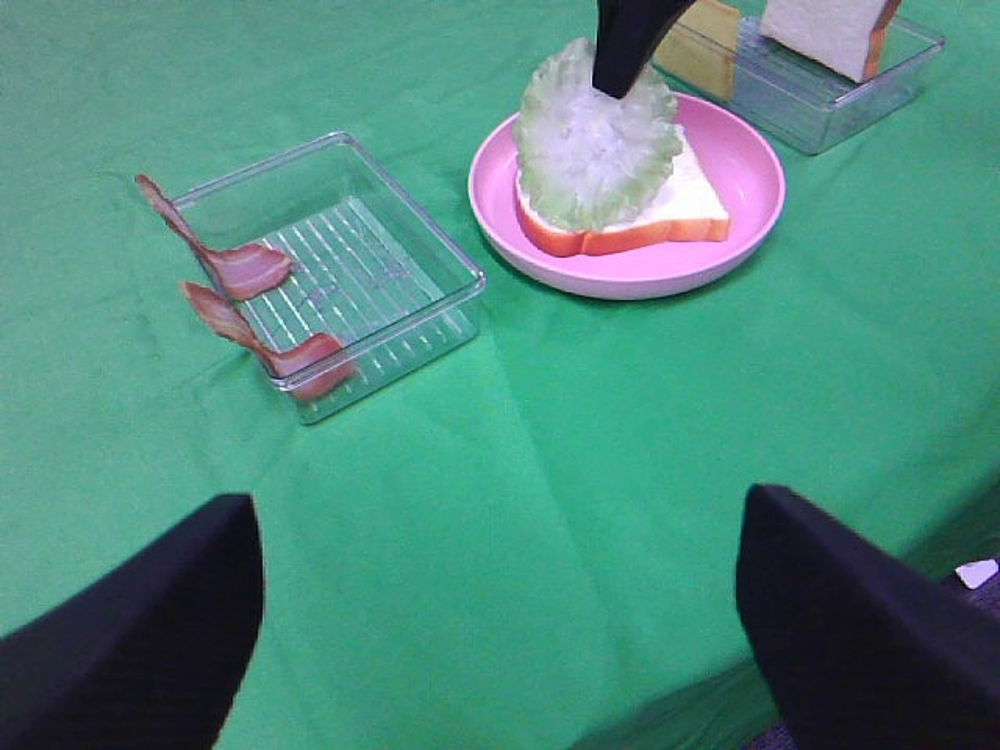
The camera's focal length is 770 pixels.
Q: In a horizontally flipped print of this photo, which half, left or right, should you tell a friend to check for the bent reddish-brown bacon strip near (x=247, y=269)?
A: right
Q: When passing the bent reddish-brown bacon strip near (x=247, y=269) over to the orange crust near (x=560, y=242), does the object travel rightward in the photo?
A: yes
